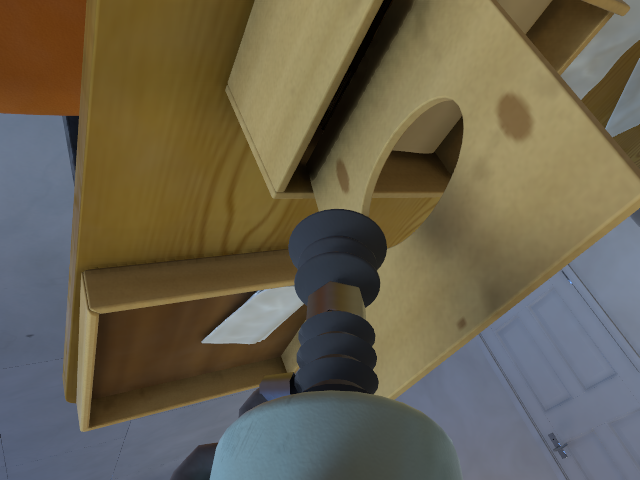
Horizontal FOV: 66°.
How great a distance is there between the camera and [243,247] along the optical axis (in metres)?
0.38

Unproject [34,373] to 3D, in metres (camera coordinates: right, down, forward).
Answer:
(-1.119, 0.523, 1.924)

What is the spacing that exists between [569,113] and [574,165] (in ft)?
0.04

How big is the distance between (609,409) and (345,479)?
10.607 ft

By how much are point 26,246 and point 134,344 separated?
44.54 inches

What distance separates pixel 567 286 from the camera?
9.439 feet

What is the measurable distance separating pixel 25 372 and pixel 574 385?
2.83 m

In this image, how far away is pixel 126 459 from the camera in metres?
3.31

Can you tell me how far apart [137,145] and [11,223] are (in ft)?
4.02

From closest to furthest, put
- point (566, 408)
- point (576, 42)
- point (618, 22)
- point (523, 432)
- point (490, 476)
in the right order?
point (576, 42)
point (618, 22)
point (566, 408)
point (523, 432)
point (490, 476)

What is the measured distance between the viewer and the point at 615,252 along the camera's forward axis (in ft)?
8.63

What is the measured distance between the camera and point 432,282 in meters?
0.14

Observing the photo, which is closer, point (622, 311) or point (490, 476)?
point (622, 311)

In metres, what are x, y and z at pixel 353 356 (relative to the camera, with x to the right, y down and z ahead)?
(0.006, 0.022, 0.093)

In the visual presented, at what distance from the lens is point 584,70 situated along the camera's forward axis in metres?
0.36

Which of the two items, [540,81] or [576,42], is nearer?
[540,81]

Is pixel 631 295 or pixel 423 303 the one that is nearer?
pixel 423 303

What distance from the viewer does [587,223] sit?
0.334 feet

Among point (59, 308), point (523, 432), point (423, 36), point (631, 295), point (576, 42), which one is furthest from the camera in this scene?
point (523, 432)

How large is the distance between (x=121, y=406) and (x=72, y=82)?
340mm

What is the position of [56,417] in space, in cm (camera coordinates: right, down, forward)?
(-125.3, 84.4, 233.4)

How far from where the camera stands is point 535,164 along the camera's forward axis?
0.377 ft

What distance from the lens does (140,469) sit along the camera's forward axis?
11.956ft
